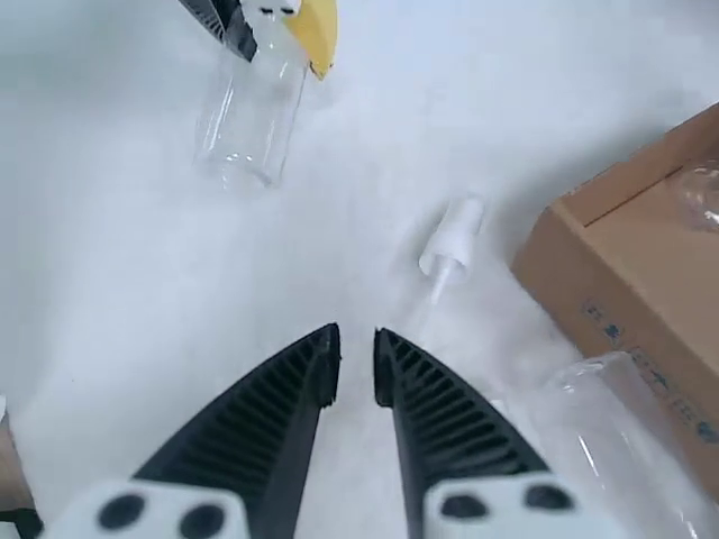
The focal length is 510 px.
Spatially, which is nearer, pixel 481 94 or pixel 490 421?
pixel 490 421

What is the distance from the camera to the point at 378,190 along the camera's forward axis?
11.23 inches

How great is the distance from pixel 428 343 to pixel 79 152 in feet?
0.733

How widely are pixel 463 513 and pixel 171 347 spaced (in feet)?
0.632

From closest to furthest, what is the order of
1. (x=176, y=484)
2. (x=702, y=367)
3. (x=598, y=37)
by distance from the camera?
(x=176, y=484)
(x=702, y=367)
(x=598, y=37)

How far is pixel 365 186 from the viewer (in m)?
0.286

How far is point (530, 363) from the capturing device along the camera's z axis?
0.241m

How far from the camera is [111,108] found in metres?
0.305

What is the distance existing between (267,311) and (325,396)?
127 millimetres

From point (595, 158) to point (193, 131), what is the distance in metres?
0.240

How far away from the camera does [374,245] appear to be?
271 millimetres

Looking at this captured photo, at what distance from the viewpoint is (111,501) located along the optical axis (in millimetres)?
74

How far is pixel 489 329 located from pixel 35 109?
0.967ft

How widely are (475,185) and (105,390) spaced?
0.215m

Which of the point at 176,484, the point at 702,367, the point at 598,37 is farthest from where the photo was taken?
the point at 598,37

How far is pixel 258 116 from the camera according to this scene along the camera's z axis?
0.306 meters

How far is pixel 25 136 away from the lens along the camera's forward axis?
0.965 ft

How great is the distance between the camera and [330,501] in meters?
0.208

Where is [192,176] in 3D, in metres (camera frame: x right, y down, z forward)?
(-0.099, -0.052, 0.284)

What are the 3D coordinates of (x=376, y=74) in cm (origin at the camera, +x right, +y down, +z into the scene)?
(0.4, -12.6, 32.7)

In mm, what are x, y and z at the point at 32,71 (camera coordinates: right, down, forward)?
(-215, -126, 321)

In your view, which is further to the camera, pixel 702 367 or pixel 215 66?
pixel 215 66

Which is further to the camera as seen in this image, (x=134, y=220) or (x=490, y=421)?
(x=134, y=220)
